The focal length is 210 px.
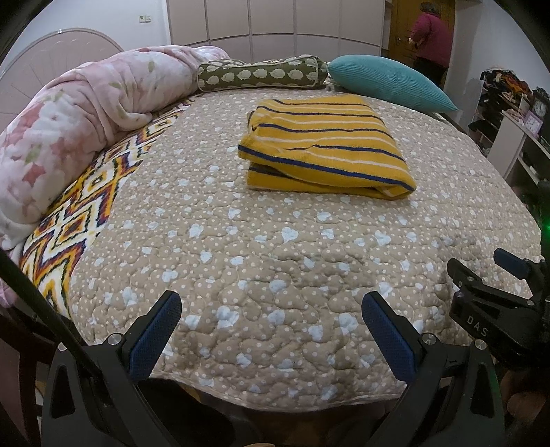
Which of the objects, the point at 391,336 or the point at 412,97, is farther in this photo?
the point at 412,97

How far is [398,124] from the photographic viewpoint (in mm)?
426

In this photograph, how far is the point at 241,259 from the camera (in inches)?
7.38

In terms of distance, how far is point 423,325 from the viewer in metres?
0.14

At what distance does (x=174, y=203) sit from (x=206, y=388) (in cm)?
21.0

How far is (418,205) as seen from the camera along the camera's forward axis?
0.23m

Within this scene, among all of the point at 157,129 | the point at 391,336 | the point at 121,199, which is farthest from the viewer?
the point at 157,129

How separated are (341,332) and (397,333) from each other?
0.08 m

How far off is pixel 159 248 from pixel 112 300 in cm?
7.4

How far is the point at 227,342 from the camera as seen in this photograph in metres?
0.14

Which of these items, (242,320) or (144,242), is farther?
(144,242)

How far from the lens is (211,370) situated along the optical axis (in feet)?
0.43

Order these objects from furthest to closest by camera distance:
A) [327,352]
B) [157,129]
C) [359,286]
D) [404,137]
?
1. [157,129]
2. [404,137]
3. [359,286]
4. [327,352]

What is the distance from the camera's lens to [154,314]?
83 mm

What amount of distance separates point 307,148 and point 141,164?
0.29 m

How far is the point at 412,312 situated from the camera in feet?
0.49

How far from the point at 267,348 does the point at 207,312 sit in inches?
2.17

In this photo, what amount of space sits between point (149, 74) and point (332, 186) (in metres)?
0.57

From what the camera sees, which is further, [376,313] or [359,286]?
[359,286]

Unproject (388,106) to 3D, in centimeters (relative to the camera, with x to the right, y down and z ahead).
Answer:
(31.1, -32.4, 46.1)

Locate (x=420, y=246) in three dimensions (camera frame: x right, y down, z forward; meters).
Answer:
(0.158, 0.024, 0.192)

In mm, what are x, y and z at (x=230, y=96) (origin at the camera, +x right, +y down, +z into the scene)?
(-135, -389, 557)

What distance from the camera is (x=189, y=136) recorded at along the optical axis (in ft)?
1.22
